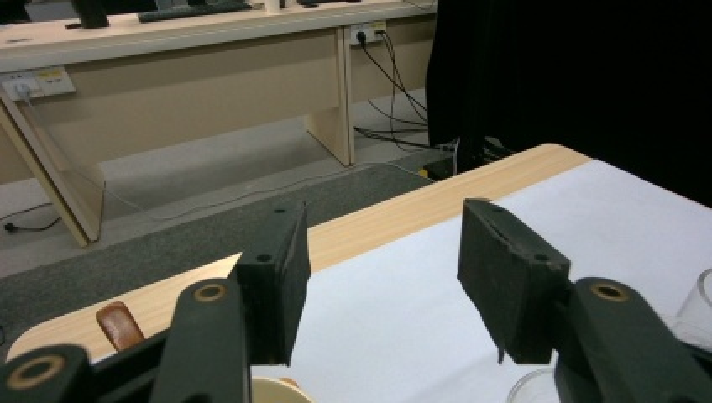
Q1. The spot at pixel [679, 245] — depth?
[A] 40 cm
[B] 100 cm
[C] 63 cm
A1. [A] 40 cm

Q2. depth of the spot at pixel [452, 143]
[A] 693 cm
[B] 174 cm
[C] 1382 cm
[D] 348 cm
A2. [B] 174 cm

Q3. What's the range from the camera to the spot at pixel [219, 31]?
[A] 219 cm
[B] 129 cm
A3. [B] 129 cm

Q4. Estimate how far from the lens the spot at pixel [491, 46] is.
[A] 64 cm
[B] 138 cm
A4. [B] 138 cm

